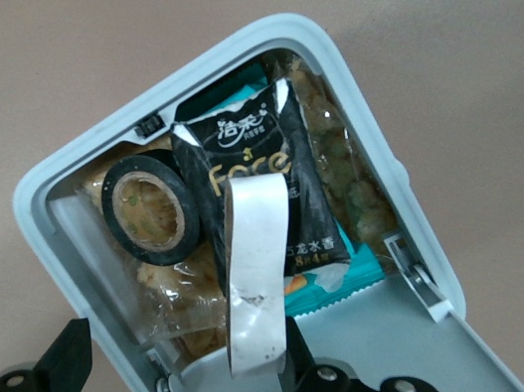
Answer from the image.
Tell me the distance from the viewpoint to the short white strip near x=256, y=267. It's about 5.0 in away.
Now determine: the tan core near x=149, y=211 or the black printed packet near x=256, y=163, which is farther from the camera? I'd go with the tan core.
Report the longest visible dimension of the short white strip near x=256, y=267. It's about 2.7 in long.
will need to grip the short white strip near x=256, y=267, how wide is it roughly 0.7 in
